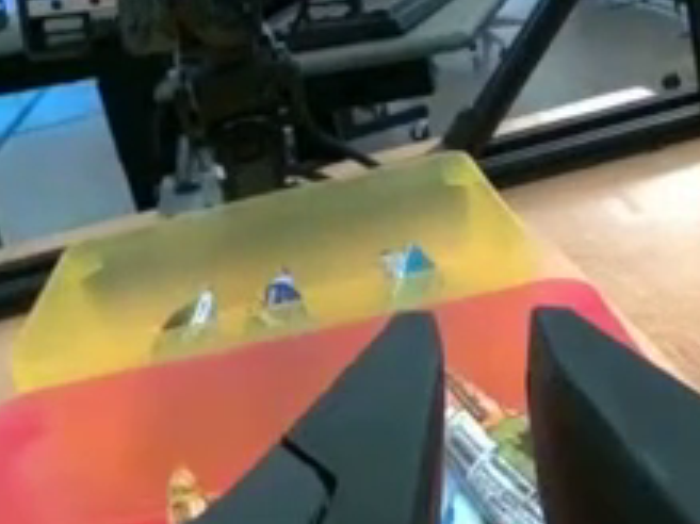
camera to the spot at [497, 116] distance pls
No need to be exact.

About 782 mm

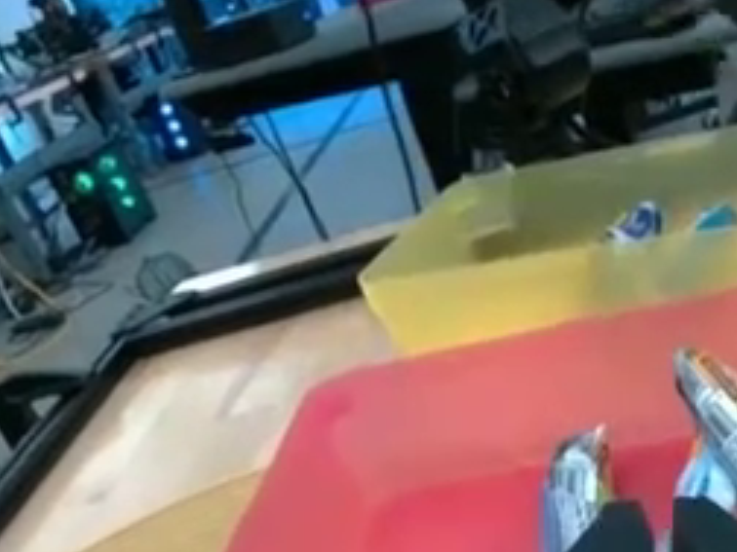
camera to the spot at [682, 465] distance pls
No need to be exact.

About 411 mm

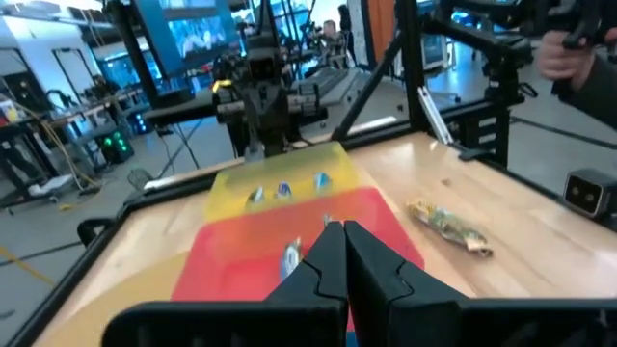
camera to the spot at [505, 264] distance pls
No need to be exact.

About 348 mm

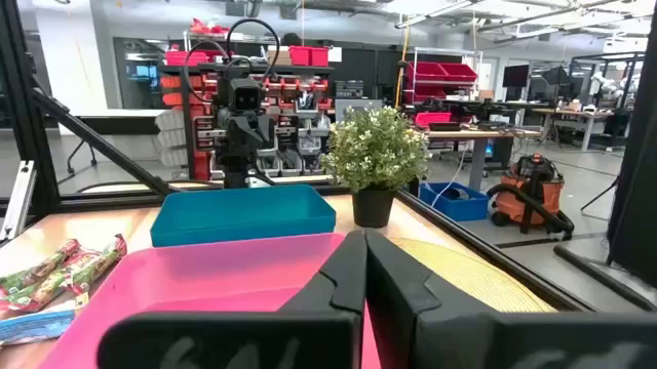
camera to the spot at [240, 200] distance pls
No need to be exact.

About 604 mm

